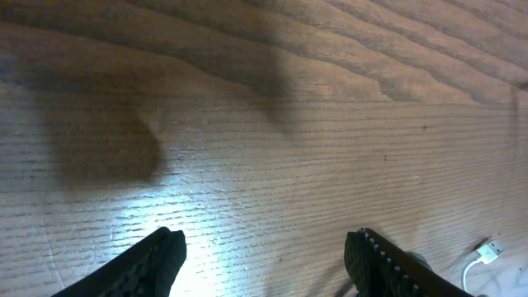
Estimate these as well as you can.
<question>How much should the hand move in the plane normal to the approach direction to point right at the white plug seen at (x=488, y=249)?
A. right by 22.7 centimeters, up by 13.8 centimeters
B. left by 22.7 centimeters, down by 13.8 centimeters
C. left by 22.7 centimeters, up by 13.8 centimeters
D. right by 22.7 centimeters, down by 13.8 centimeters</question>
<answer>D.</answer>
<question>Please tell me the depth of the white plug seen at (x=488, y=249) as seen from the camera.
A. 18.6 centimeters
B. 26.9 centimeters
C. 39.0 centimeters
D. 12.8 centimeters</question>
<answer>B.</answer>
